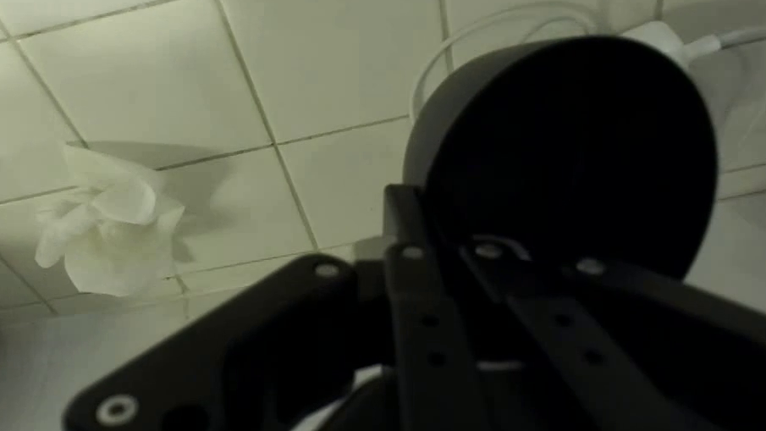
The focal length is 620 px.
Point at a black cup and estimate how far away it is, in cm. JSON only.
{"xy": [567, 154], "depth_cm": 20.5}
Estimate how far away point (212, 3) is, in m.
0.318
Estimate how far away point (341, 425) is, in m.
0.085
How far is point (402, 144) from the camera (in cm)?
39.4
